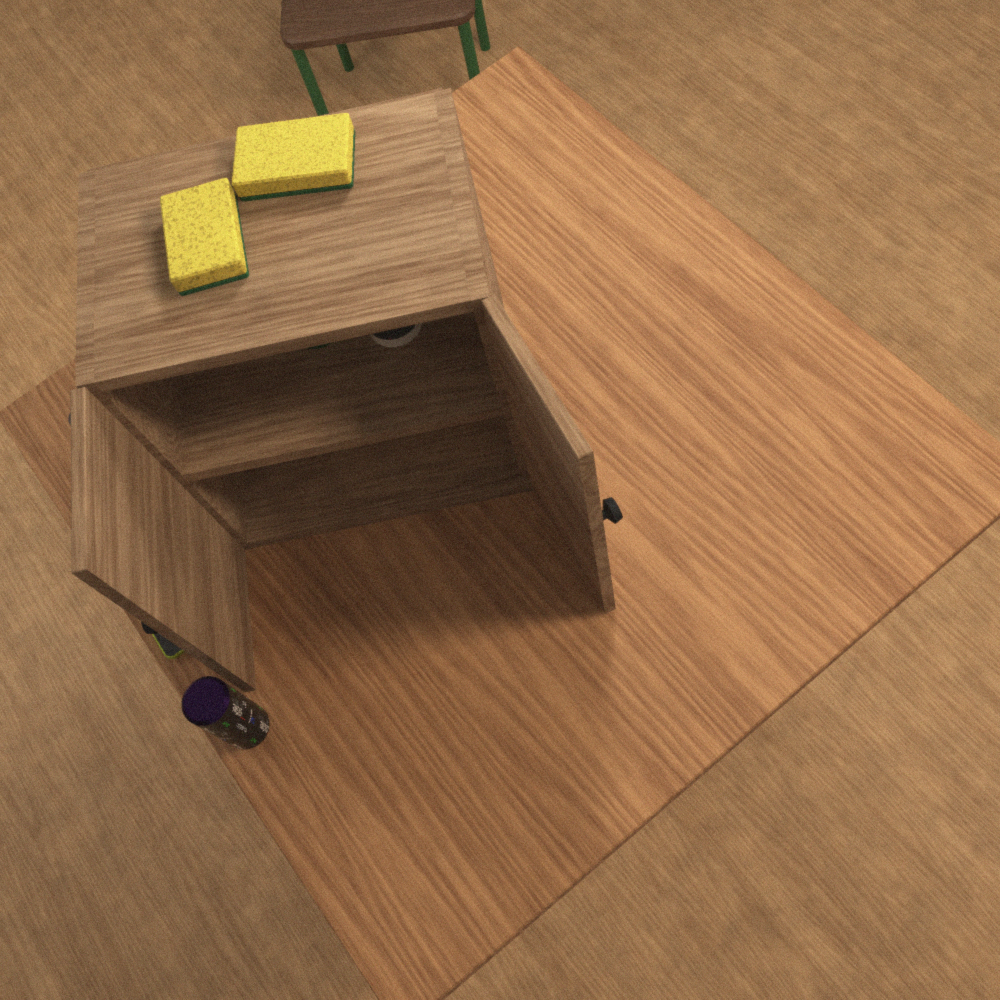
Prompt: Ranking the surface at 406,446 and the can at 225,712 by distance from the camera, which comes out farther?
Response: The surface at 406,446.

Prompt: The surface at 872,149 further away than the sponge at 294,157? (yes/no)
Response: Yes.

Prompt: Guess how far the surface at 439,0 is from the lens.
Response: 7.8 feet.

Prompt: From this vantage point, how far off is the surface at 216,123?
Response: 9.7 feet.

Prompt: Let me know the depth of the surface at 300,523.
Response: 4.4 feet.

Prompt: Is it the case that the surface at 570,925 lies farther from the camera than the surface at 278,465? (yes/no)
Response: Yes.

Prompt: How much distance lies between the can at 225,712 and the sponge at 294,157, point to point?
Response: 1.9 feet.

